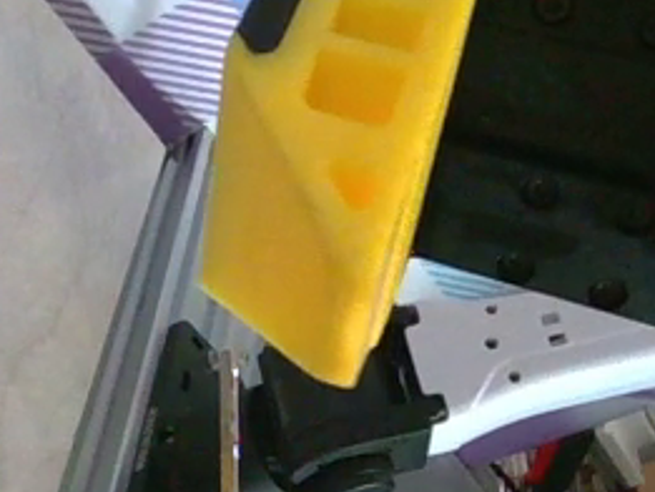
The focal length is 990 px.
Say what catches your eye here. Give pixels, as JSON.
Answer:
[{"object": "thin silvery key", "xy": [232, 485]}]

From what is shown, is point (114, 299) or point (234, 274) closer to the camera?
point (234, 274)

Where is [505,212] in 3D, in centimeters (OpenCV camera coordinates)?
(3.0, -0.6, 17.1)

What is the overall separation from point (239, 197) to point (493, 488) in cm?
94.8

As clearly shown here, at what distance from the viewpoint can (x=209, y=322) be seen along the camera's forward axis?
0.633m

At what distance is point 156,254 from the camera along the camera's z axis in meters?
0.612

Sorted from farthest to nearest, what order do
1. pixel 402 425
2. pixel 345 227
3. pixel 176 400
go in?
pixel 176 400 → pixel 402 425 → pixel 345 227

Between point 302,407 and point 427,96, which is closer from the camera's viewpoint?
point 427,96

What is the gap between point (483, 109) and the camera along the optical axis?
6.51 inches

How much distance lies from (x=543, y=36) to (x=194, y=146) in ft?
1.952

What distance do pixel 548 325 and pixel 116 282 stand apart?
24.1cm

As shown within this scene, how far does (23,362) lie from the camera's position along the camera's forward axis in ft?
1.503

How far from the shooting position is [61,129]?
0.578 metres

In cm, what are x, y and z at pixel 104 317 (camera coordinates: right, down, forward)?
(-12.3, 3.9, 53.2)

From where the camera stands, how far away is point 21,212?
0.507 m

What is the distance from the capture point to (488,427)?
453 mm

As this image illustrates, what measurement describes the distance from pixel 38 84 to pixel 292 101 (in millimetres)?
502

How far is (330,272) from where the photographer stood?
0.329ft
